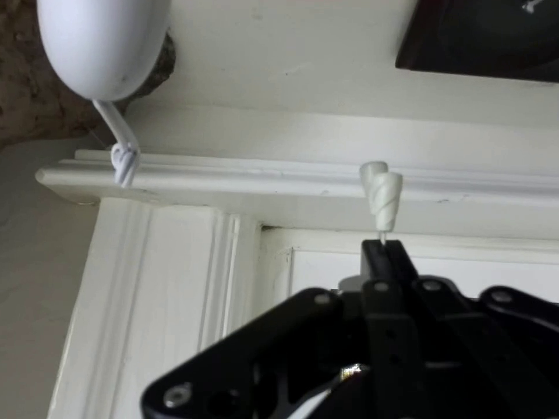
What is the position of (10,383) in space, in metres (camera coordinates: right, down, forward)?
(-0.173, 0.113, 0.287)

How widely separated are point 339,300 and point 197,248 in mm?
192

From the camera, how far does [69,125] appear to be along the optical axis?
282mm

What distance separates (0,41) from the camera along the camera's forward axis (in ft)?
0.693

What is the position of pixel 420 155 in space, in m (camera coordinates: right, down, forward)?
(0.108, -0.041, 0.319)

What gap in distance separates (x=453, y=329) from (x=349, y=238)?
25.4 cm

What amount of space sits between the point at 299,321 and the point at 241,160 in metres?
0.202

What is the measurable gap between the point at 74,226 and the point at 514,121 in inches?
13.34

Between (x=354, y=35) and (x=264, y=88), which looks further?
(x=264, y=88)

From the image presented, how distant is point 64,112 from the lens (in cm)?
27.0

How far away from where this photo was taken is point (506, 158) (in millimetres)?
319

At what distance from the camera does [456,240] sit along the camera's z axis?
34.8 centimetres

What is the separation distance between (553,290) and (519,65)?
0.196 meters

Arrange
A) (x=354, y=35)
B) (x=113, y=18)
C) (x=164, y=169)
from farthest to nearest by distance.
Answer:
(x=164, y=169)
(x=354, y=35)
(x=113, y=18)

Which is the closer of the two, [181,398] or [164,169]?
[181,398]

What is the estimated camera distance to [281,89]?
307 mm

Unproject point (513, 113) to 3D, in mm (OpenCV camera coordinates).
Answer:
(176, -72, 311)

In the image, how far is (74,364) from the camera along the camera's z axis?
26.4 cm

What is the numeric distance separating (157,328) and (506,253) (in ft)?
0.920

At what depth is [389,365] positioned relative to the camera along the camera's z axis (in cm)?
8.5

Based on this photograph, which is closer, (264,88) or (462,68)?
(462,68)

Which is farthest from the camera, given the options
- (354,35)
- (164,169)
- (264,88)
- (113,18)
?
(264,88)

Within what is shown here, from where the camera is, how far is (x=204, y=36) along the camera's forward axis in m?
0.267
